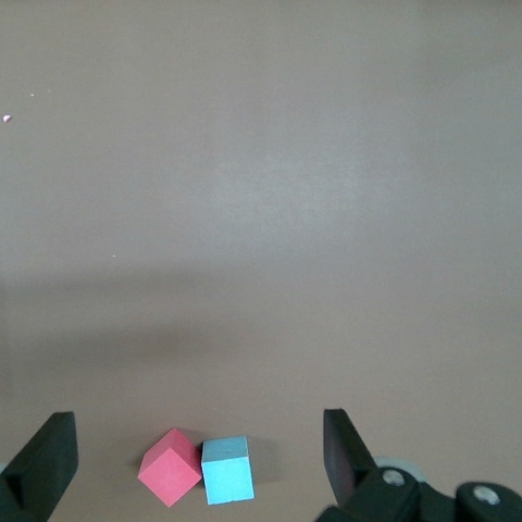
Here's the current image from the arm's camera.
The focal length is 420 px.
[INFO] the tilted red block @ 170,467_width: 7.9 centimetres
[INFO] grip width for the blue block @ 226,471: 6.4 centimetres
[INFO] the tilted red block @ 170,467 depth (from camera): 54.0 centimetres
